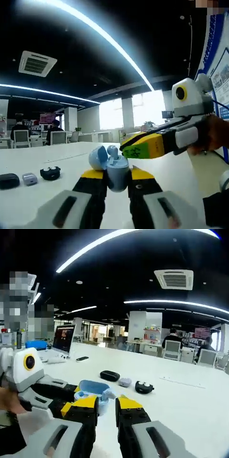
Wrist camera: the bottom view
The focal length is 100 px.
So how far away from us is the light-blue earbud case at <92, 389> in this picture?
0.14 m
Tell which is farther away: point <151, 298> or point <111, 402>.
point <151, 298>
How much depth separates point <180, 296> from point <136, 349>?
1.49 m
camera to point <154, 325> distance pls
3.90 m
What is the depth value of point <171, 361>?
0.86 m
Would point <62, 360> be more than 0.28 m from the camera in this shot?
yep
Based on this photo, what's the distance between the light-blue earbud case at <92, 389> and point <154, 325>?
4.19 m
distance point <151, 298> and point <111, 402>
4.10 m
